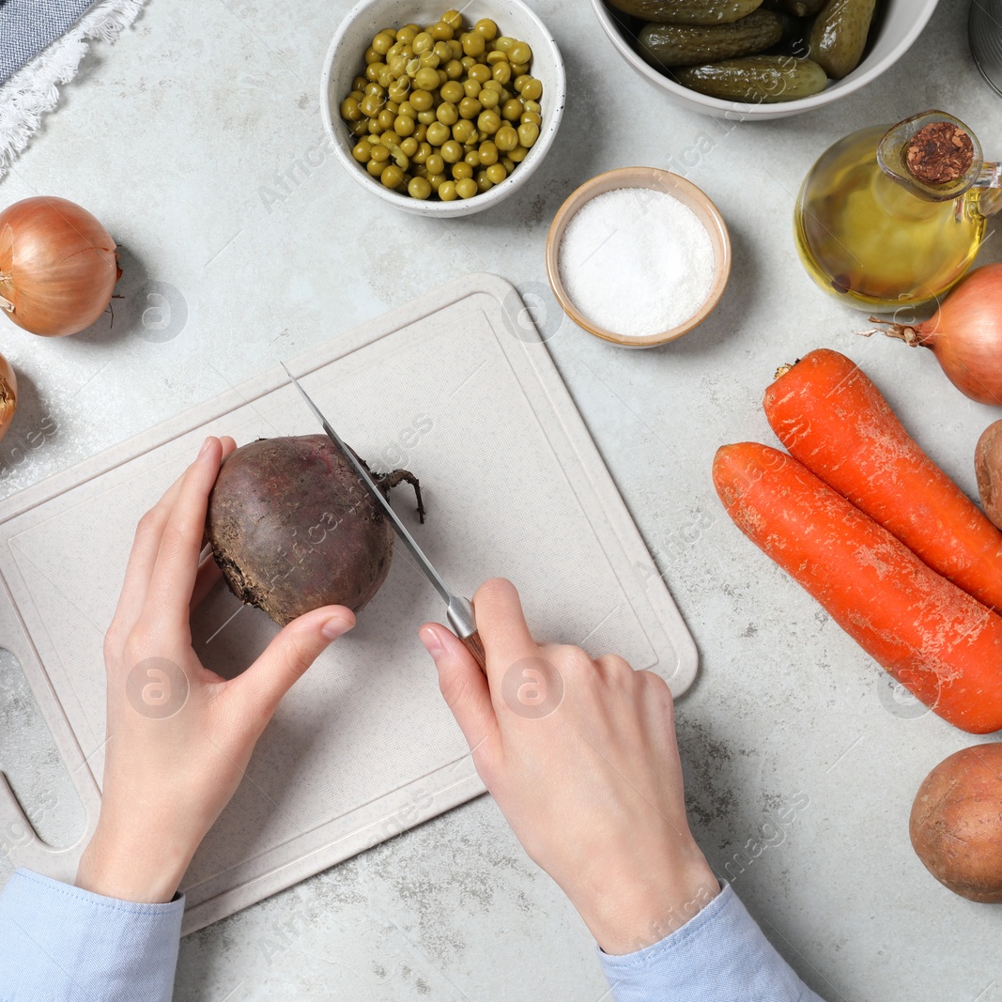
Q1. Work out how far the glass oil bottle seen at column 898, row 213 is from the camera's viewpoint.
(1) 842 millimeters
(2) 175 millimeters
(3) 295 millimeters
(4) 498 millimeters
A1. (4)

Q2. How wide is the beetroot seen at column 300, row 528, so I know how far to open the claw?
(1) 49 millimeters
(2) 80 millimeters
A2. (2)

